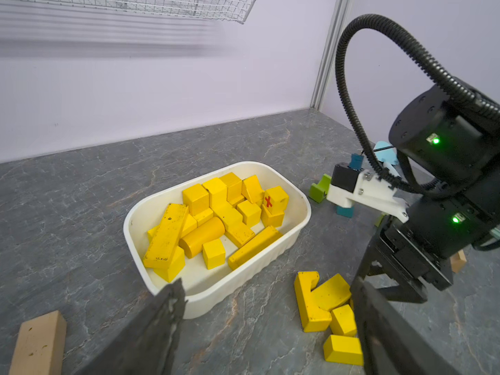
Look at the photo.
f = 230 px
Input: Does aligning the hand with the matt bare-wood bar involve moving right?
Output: no
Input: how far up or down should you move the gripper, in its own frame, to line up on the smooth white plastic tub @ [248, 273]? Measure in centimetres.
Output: 15.8 centimetres down
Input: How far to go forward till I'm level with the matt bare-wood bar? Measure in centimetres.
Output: 6.1 centimetres
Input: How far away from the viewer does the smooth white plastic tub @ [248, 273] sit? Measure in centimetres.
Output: 29.2 centimetres
